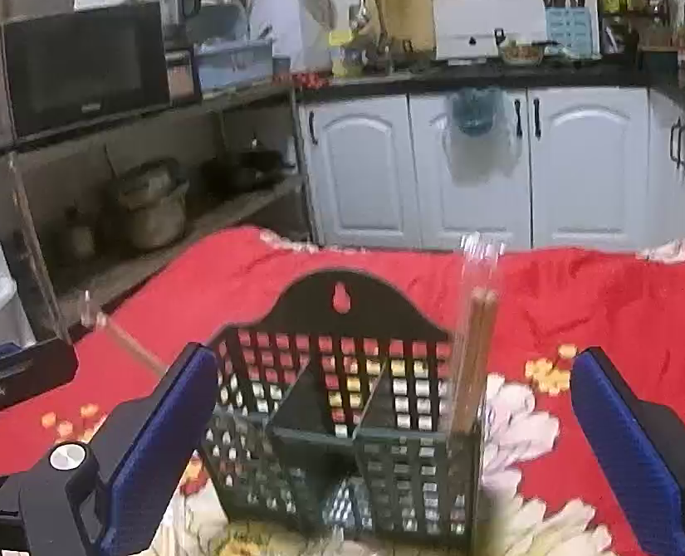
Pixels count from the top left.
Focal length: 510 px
Assess if the microwave at (83, 74) is at a larger distance from the camera than the spot at (305, 466). Write 1 for yes and 0 for no.

1

Looking at this photo, what's the depth of the spot at (564, 297) (meters)?

0.50 metres

The spot at (290, 275) vs the spot at (342, 51), which is nearer the lens?

the spot at (290, 275)

